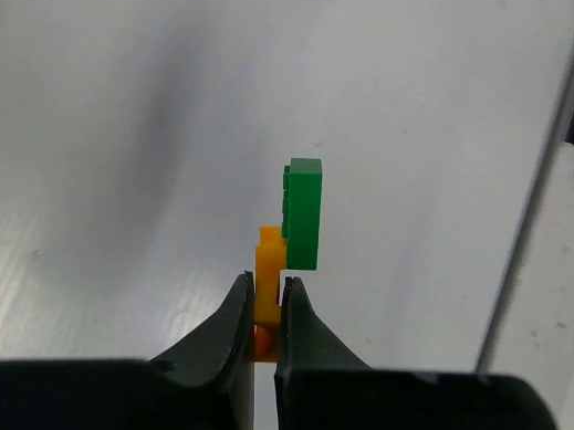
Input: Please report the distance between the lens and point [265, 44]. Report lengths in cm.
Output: 25.4 centimetres.
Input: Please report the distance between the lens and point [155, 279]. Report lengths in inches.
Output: 9.2 inches.
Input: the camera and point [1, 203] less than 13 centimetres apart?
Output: No.
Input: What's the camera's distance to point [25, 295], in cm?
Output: 20.8 centimetres.
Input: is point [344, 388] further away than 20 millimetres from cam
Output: Yes.
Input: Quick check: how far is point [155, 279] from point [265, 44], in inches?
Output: 5.8 inches.
